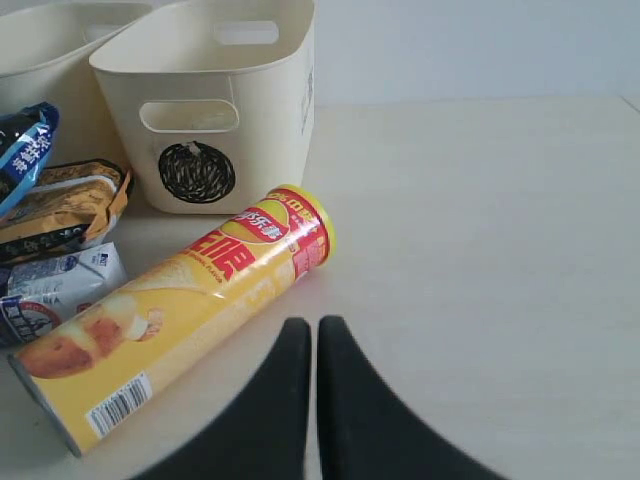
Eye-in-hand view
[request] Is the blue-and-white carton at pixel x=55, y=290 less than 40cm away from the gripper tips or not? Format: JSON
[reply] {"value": true}
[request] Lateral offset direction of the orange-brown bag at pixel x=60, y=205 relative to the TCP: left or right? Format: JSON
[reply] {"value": "left"}
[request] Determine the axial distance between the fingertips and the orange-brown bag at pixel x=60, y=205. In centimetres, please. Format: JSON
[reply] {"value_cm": 24.4}
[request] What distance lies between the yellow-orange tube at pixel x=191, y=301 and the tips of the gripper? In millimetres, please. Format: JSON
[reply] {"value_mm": 190}
